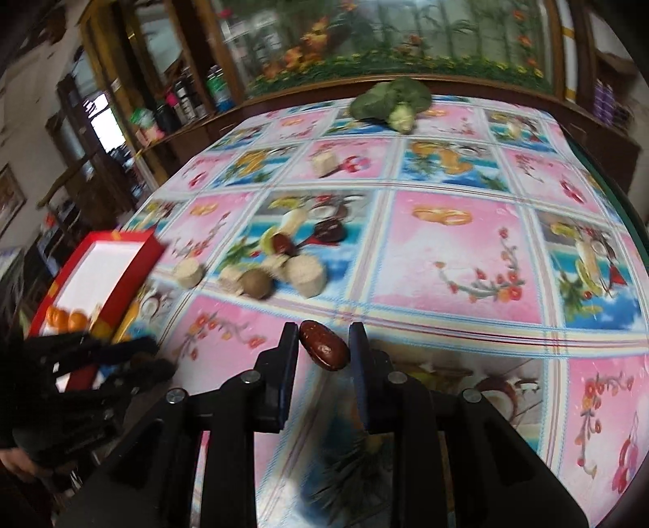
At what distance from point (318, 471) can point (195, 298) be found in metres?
0.17

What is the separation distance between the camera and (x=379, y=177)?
0.834 feet

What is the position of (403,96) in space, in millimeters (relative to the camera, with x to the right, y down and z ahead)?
(129, -271, 312)

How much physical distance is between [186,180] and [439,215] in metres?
0.44

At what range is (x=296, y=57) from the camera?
952 millimetres

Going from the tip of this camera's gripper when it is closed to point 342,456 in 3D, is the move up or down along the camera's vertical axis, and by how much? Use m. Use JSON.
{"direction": "down", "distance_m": 0.060}

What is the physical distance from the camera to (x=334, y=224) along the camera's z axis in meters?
0.20

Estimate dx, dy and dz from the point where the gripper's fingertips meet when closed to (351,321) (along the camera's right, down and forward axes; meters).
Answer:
(0.017, -0.002, 0.026)

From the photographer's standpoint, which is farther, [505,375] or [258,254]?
[258,254]

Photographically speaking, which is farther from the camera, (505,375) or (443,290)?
(443,290)

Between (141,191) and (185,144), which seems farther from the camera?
(141,191)

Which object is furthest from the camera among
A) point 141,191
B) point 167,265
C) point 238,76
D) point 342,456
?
point 141,191

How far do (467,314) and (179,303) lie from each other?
0.764 ft

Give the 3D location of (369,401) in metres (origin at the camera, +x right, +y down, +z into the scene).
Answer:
(0.015, 0.043, 0.071)

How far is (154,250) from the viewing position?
0.25 metres

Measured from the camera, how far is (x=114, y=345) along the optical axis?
0.14 m

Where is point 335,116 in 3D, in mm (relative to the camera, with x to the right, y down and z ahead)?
(28, -300, 433)

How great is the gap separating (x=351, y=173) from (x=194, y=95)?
1.85m

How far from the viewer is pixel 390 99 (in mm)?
309

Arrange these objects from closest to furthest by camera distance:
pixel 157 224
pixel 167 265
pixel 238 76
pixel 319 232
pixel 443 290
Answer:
pixel 443 290, pixel 319 232, pixel 167 265, pixel 157 224, pixel 238 76

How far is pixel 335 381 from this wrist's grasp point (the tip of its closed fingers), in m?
0.03

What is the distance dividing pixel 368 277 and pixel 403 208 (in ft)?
0.27

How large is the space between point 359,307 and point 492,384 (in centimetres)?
9.9

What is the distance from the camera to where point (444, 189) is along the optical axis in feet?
0.71

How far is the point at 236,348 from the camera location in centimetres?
16.0

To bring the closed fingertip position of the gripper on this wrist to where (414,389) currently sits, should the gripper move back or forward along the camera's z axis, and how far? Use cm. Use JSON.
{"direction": "back", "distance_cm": 5.9}

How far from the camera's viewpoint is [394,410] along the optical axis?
6.8 centimetres
